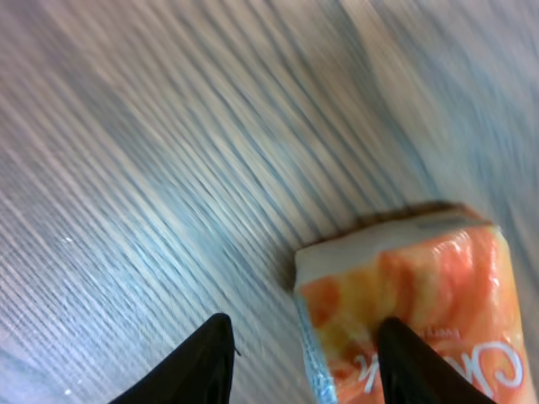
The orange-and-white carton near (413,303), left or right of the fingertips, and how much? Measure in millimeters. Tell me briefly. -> Looks like 26 mm right.
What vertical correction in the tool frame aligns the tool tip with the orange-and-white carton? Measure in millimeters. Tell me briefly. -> Roughly 10 mm up.
